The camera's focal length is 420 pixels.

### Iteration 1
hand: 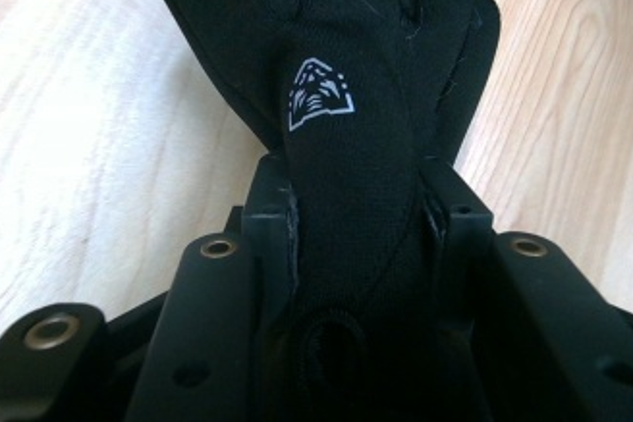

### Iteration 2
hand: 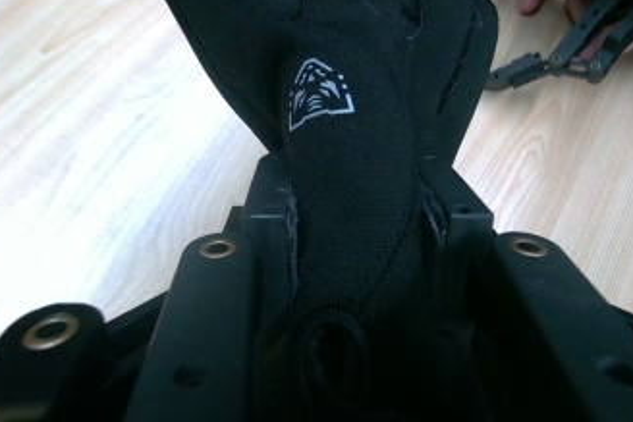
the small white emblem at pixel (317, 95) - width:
14 millimetres
